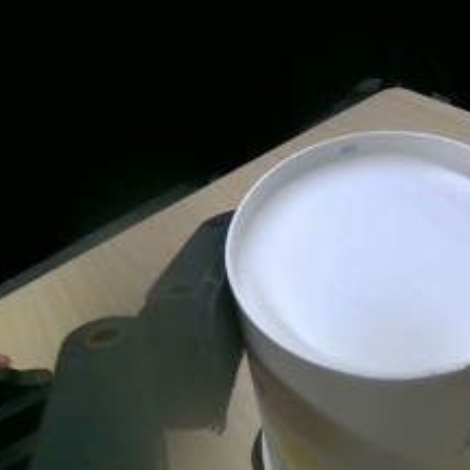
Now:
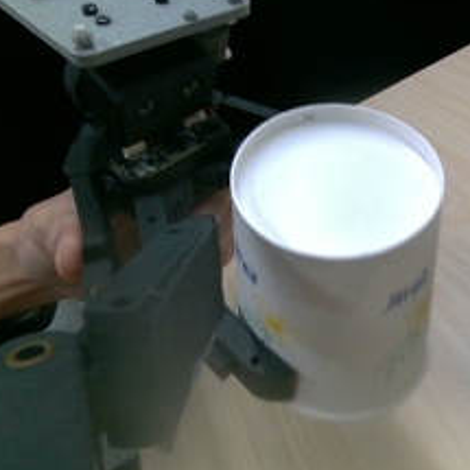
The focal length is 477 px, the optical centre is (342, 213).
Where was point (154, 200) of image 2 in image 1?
out of view
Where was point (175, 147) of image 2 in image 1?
out of view
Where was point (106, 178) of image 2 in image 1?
out of view
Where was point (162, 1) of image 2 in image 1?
moved
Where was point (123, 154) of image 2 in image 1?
out of view
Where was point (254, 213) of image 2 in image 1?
moved
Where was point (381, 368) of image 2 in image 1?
out of view
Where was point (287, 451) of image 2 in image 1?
out of view
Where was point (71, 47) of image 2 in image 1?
out of view
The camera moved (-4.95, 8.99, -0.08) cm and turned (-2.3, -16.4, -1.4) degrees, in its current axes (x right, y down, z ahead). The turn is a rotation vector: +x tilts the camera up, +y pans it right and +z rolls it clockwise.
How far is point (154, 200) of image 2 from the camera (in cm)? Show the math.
In image 1: out of view, so can't triangulate
Depth ≈ 17.2 cm
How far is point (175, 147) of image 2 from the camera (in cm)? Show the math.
In image 1: out of view, so can't triangulate
Depth ≈ 18.2 cm
